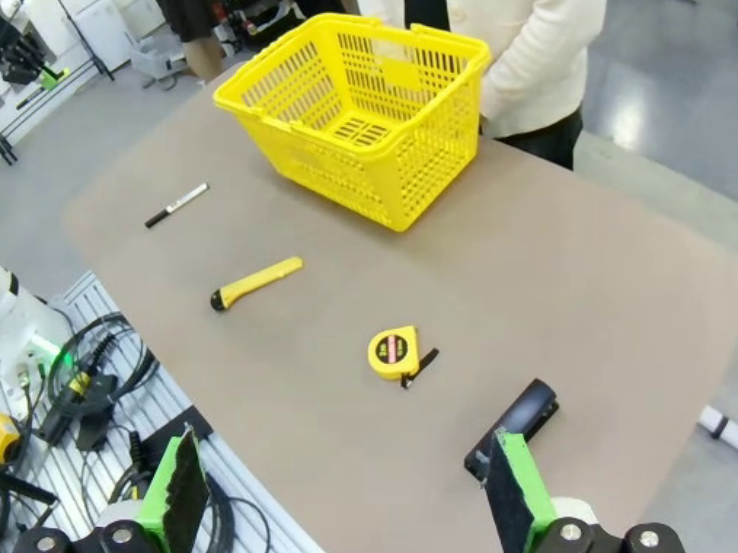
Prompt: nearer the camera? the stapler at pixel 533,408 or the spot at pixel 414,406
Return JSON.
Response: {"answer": "stapler at pixel 533,408"}

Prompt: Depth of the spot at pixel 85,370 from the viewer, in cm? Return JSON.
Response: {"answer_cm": 91.1}

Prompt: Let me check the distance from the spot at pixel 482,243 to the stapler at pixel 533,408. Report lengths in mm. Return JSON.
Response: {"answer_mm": 263}

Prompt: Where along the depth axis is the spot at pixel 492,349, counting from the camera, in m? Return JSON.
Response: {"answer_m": 0.602}

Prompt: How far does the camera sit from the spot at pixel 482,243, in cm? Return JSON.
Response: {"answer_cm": 69.3}

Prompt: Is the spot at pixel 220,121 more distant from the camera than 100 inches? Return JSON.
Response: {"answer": false}

